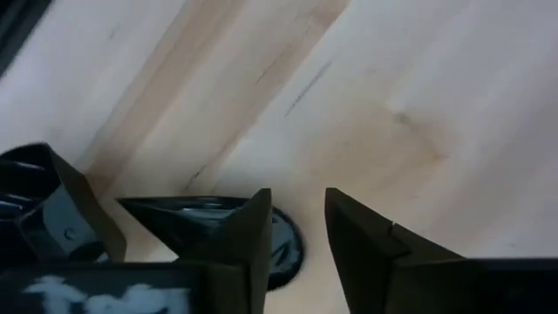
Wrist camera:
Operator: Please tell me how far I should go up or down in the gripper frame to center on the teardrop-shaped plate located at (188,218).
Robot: 2.9cm down
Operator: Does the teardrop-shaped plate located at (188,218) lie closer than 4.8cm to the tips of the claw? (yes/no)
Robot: no
